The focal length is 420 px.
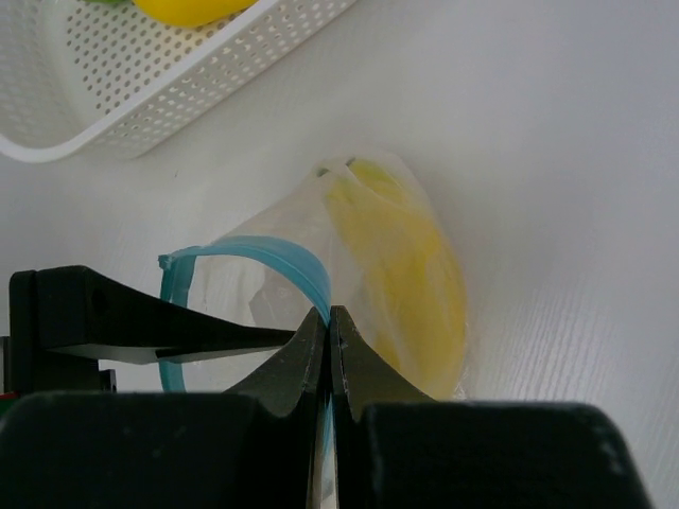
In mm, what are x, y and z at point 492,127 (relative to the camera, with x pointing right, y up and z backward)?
(110, 94, -297)

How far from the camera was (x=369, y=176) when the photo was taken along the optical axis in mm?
309

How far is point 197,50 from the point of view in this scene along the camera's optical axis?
0.26 metres

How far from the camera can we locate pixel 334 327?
0.12 metres

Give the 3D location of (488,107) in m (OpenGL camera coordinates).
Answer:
(0.108, 0.109, -0.299)

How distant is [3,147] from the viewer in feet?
0.98

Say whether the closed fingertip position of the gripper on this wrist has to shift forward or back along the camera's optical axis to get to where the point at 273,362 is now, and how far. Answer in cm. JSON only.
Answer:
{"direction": "back", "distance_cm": 5.5}

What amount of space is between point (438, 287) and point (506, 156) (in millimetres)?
105

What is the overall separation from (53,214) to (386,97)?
0.33 m

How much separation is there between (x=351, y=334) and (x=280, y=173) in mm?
245

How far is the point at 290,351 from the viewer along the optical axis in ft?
0.33

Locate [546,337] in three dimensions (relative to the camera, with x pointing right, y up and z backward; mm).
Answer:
(142, -55, -283)

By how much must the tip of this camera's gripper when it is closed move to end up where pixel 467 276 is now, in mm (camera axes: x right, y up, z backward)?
(95, 7, -148)

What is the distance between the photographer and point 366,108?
1.053 feet

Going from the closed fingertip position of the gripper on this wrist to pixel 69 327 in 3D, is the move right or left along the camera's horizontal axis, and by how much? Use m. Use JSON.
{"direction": "left", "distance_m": 0.068}

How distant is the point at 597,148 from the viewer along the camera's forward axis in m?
0.28

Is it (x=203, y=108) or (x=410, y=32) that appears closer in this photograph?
(x=410, y=32)

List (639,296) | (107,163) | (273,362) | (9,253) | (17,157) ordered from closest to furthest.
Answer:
(273,362) < (639,296) < (17,157) < (107,163) < (9,253)

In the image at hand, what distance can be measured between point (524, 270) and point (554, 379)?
76mm

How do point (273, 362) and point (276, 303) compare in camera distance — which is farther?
point (276, 303)

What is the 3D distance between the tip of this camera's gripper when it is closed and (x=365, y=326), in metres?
0.15

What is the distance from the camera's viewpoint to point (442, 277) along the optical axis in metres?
0.30

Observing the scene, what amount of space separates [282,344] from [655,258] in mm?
248

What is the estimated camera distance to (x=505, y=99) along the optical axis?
29.6 cm

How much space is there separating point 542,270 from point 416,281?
0.283ft

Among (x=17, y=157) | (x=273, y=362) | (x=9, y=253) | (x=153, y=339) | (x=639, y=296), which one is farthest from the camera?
(x=9, y=253)

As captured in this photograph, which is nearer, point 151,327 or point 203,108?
point 151,327
